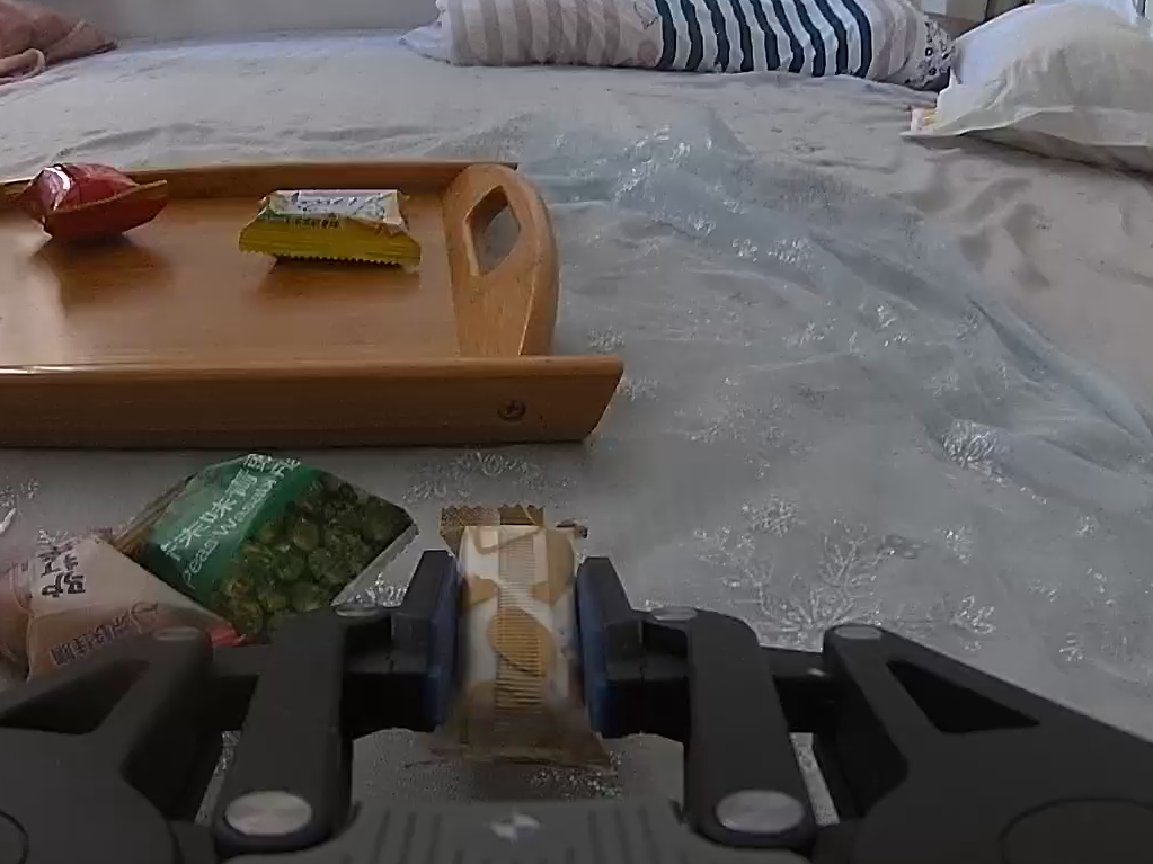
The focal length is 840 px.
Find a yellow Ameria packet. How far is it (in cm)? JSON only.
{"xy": [299, 223], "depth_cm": 34.2}
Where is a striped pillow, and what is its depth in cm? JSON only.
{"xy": [524, 0], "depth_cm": 114.6}
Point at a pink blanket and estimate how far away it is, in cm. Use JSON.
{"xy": [10, 35], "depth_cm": 121.2}
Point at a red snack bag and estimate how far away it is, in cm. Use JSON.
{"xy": [79, 203], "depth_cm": 34.3}
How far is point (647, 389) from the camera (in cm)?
27.0
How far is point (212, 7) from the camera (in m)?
1.567
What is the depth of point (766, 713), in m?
0.072
